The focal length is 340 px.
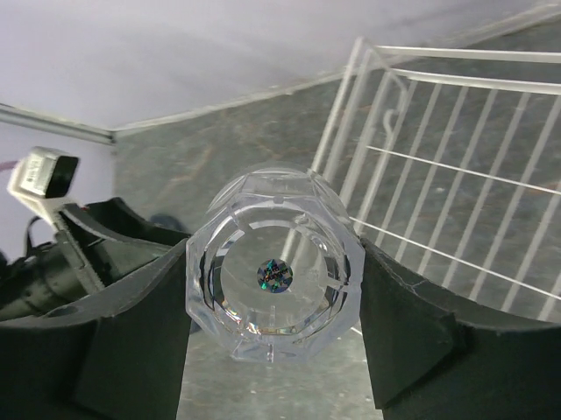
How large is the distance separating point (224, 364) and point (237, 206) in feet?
1.72

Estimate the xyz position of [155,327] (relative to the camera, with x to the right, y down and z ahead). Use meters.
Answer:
(-0.033, 0.031, 0.091)

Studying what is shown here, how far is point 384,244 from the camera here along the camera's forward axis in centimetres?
42.0

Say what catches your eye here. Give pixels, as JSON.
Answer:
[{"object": "clear faceted cup", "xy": [273, 275]}]

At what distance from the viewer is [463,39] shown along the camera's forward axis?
0.37 metres

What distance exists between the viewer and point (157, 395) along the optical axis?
93 millimetres

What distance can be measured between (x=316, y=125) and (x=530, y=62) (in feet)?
0.82

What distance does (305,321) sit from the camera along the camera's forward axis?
123 millimetres

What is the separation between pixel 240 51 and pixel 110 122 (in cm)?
46.9

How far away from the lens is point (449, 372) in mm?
64

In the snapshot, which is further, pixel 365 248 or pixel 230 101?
pixel 230 101

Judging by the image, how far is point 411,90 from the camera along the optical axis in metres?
0.41

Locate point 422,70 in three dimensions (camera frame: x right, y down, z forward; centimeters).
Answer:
(17.0, -16.8, 40.5)

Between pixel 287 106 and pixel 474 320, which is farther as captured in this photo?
pixel 287 106

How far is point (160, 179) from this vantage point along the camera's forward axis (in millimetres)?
704

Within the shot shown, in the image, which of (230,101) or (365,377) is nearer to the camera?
(365,377)

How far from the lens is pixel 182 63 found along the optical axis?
19.53 inches

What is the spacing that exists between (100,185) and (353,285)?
89.4cm
